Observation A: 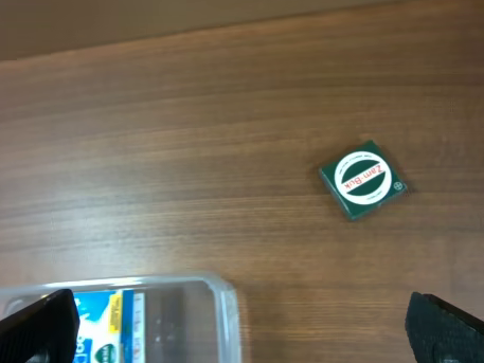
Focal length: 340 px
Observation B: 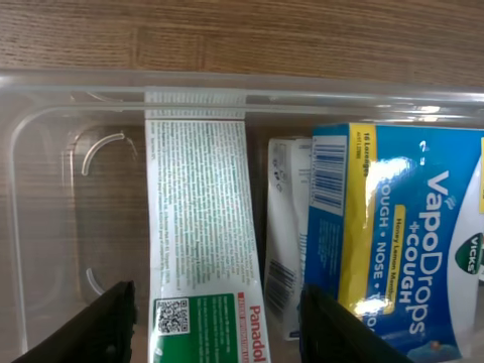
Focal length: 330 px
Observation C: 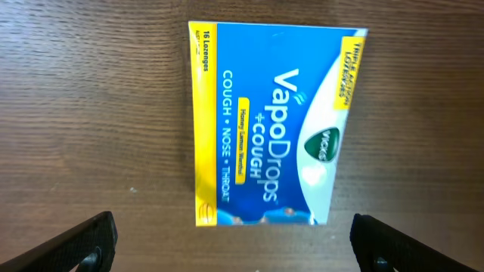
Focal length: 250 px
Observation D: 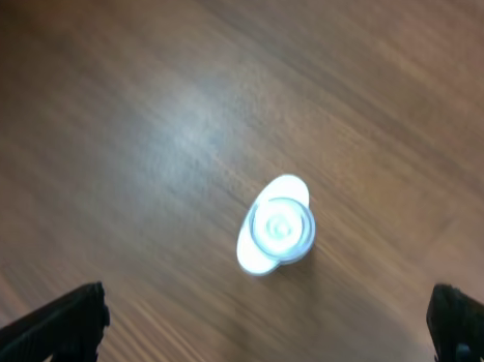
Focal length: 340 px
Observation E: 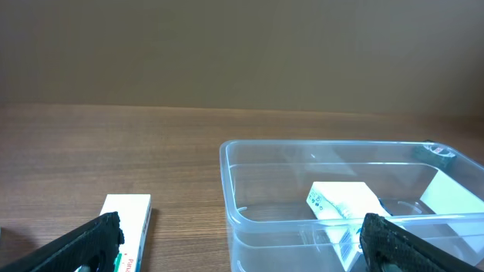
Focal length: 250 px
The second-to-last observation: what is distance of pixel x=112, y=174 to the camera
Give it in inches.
~11.9 inches
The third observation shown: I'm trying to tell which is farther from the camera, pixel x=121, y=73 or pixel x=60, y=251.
pixel x=121, y=73
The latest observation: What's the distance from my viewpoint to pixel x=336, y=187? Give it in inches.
~12.3 inches
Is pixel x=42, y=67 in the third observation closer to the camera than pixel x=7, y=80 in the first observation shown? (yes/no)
yes
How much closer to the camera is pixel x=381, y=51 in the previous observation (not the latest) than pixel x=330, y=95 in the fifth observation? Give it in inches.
13.1 inches
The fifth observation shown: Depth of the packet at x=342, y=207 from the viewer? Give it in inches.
~11.0 inches
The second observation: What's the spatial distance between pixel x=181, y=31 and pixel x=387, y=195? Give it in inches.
~5.4 inches
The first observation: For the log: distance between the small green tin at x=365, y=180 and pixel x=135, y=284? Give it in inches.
~11.1 inches
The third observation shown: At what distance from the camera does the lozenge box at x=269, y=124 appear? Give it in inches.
~4.8 inches
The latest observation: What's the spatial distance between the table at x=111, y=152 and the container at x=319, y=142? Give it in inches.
~13.2 inches
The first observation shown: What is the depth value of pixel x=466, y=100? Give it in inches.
~14.8 inches
